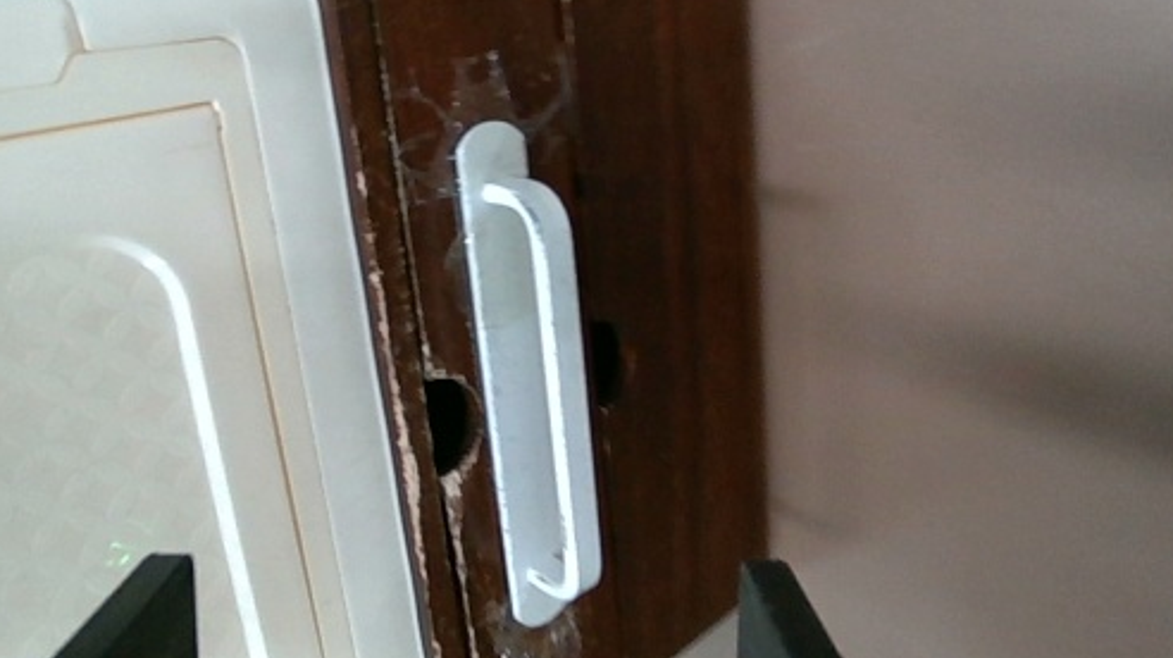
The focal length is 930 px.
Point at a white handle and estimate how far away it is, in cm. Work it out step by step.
Position in the image: (518, 246)
Edges: (504, 125), (561, 608)
Size in pixels = sqrt((561 - 504)^2 + (608 - 125)^2) = 486 px
Real size ≈ 19.0 cm
Distance from the camera = focal length * real size / size in pixels = 930 * 19.0 / 486 = 36.4 cm
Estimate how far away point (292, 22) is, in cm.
29.6
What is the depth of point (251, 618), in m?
0.318
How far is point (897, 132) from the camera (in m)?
0.383
